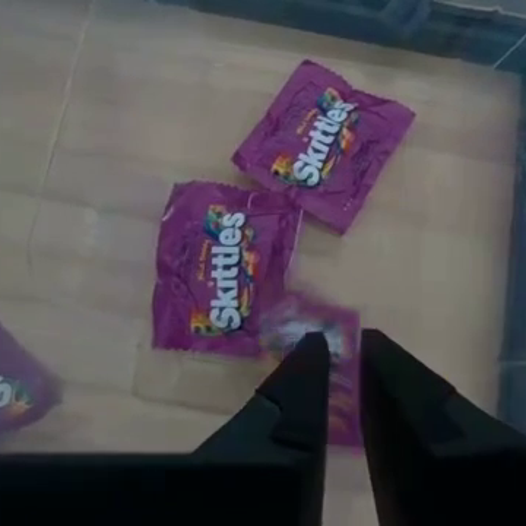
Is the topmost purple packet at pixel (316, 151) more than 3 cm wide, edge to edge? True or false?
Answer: true
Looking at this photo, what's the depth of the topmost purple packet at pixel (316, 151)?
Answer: 0.250 m
